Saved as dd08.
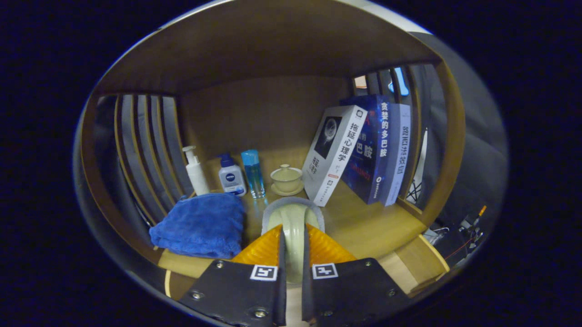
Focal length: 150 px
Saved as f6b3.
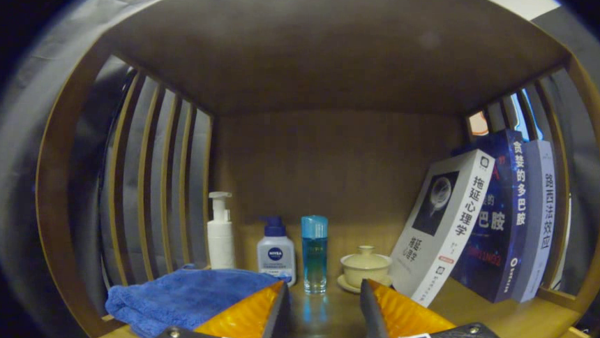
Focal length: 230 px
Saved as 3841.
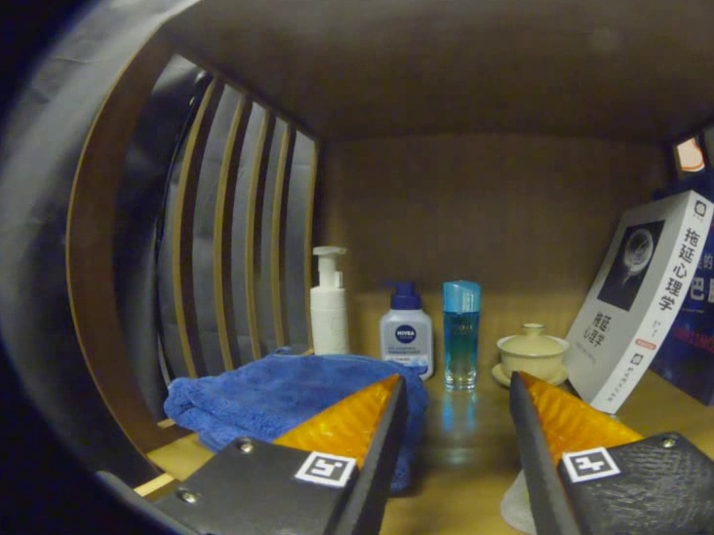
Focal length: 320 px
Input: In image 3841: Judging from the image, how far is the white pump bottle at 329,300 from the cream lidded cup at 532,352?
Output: Straight-line distance, the white pump bottle at 329,300 to the cream lidded cup at 532,352: 9.3 in.
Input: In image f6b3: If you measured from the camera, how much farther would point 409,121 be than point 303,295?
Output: How much farther point 409,121 is than point 303,295 from the camera: 4.6 in.
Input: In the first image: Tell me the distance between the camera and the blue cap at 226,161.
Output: Along the camera's viewing axis, the blue cap at 226,161 is 13.6 in out.
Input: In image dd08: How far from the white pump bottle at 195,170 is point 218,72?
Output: The estimated distance from the white pump bottle at 195,170 to point 218,72 is 11.1 in.
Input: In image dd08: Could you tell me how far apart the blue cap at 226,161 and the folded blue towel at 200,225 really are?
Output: The 3D distance between the blue cap at 226,161 and the folded blue towel at 200,225 comes to 7.8 in.
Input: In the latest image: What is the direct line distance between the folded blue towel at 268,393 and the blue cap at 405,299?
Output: From the folded blue towel at 268,393 to the blue cap at 405,299 it is 7.8 in.
